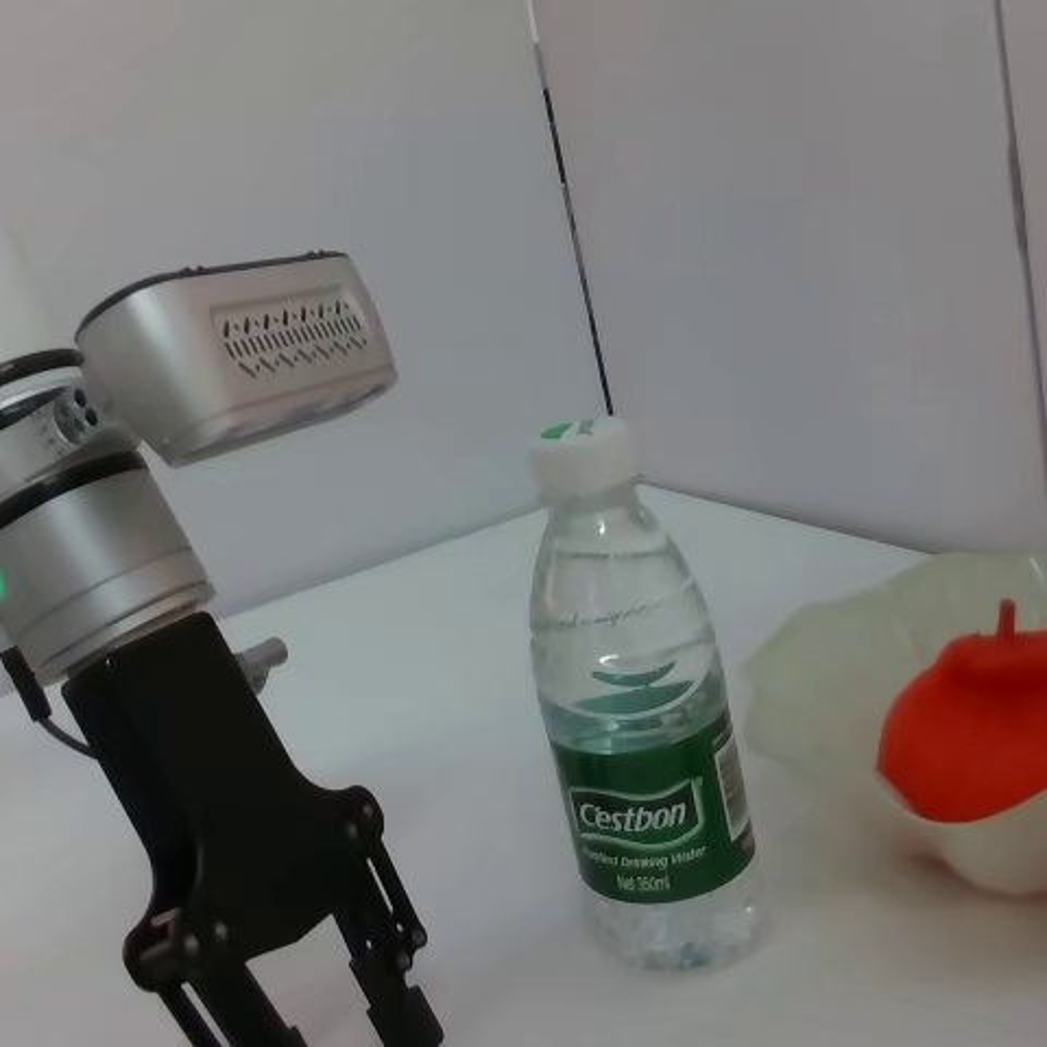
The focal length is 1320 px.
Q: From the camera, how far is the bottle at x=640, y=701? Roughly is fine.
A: Somewhere near 41 centimeters.
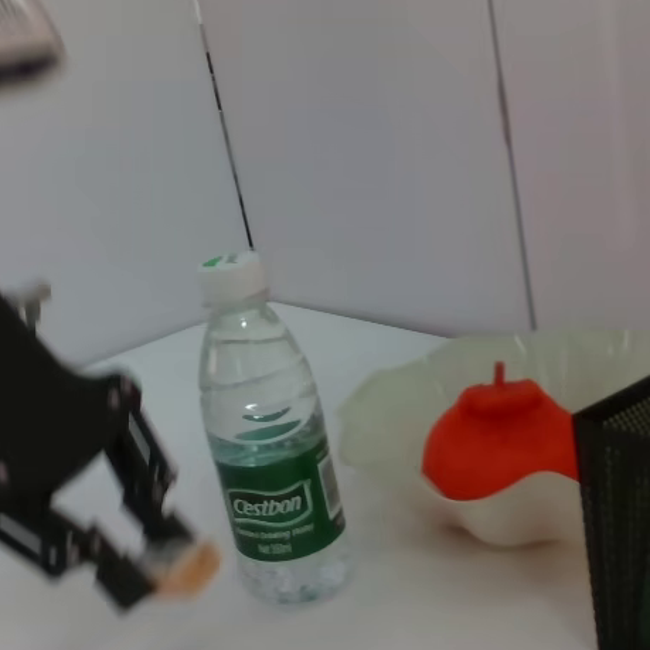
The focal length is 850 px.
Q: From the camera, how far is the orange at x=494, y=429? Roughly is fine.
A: Somewhere near 45 centimeters.
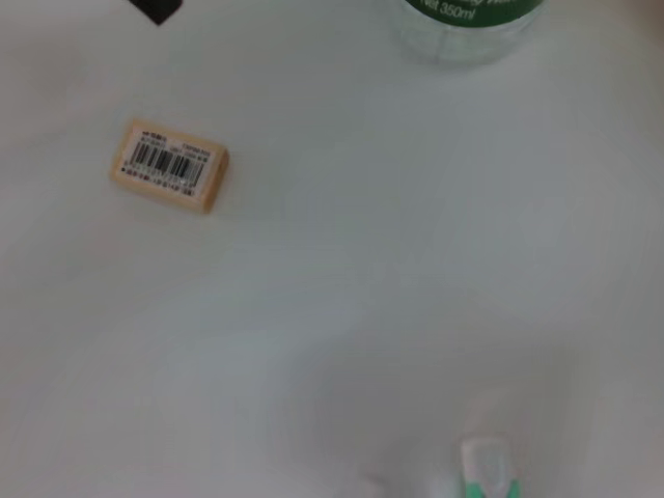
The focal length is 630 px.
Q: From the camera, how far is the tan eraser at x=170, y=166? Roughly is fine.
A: Somewhere near 20 centimeters.
